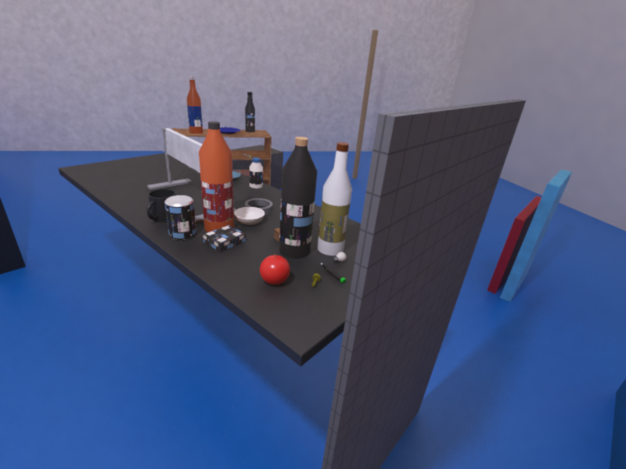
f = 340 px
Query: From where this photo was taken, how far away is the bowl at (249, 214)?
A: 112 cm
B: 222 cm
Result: A
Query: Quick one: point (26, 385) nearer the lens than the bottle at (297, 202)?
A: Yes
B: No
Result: B
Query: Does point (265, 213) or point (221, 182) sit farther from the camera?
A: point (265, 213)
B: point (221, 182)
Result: A
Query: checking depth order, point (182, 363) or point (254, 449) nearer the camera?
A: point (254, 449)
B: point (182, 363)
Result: A
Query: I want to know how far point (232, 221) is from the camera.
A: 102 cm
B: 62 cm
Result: A
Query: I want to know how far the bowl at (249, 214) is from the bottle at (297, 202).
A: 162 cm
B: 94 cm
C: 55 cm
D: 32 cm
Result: D
